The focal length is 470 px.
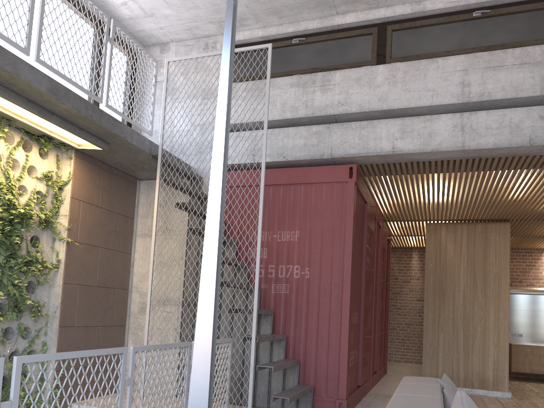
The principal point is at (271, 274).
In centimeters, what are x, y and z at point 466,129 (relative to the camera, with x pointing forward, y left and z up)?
(530, -221, 165)

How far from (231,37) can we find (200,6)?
458cm

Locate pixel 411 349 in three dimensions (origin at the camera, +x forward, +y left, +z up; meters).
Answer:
(12.75, -3.83, -2.07)

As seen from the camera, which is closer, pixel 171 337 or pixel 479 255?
pixel 171 337

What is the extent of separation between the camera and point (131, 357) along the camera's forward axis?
10.8ft

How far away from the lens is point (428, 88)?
549 cm

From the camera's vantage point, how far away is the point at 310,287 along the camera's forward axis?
19.2 ft

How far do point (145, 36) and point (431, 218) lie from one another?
6.08m

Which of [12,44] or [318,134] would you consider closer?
[12,44]

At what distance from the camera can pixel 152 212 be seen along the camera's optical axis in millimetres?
6604

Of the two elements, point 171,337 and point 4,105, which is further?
point 171,337

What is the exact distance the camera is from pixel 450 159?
5631mm

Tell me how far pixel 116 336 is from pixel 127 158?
2.35 m

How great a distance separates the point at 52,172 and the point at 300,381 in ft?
12.6

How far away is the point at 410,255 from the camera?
13.0 metres

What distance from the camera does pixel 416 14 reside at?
567 centimetres

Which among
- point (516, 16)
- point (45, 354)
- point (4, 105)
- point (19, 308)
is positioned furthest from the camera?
point (516, 16)

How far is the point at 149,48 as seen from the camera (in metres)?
6.89

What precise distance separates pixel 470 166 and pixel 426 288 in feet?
11.8

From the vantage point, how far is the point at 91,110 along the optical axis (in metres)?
4.57

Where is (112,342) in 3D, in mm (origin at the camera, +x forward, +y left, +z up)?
(6200, 2124, -915)

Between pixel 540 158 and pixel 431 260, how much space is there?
12.0ft

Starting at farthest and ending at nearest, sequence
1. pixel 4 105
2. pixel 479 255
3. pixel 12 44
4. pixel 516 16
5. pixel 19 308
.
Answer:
pixel 479 255 > pixel 516 16 > pixel 19 308 > pixel 4 105 > pixel 12 44
